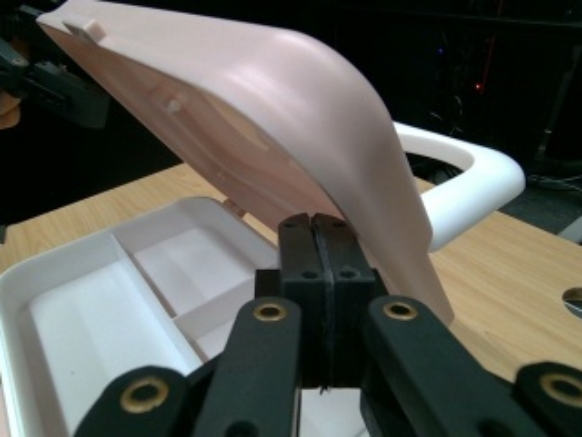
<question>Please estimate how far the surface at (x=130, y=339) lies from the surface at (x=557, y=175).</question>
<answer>Around 208.6 cm.</answer>
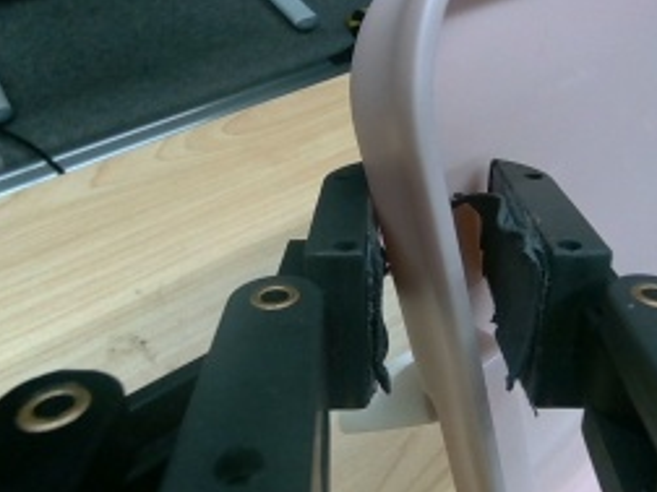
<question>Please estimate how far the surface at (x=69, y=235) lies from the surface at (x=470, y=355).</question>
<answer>Around 30.0 cm.</answer>
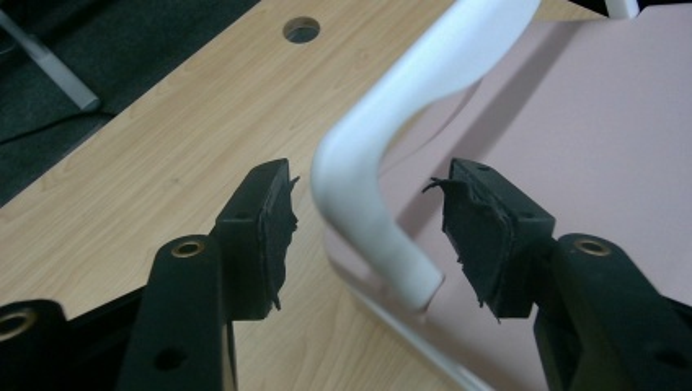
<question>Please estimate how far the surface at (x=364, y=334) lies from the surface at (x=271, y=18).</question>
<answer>Around 42.1 cm.</answer>
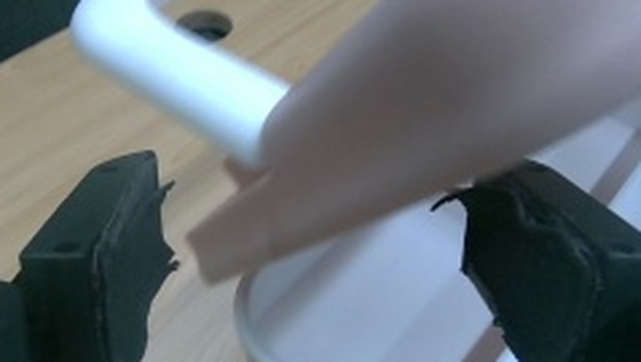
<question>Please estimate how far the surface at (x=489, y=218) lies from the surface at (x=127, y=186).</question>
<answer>Around 6.3 cm.</answer>
